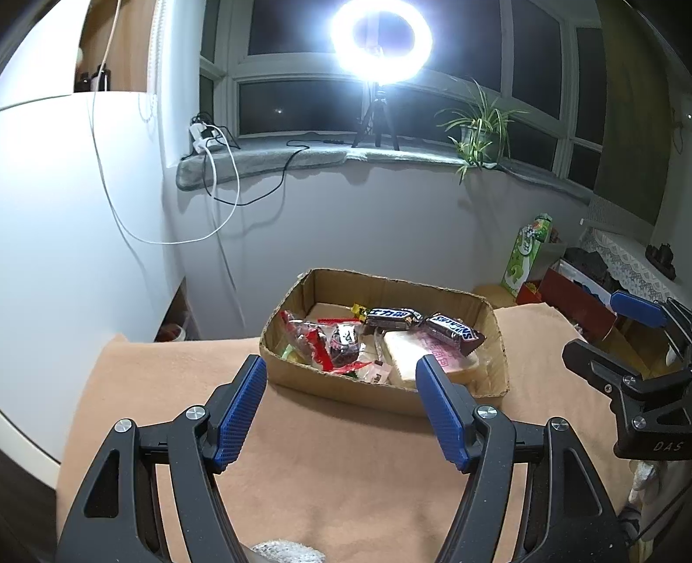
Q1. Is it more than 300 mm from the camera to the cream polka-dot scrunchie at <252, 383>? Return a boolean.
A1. This image doesn't seem to have a cream polka-dot scrunchie in it.

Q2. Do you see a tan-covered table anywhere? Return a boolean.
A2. true

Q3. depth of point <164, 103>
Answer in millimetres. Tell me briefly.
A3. Roughly 437 mm from the viewpoint.

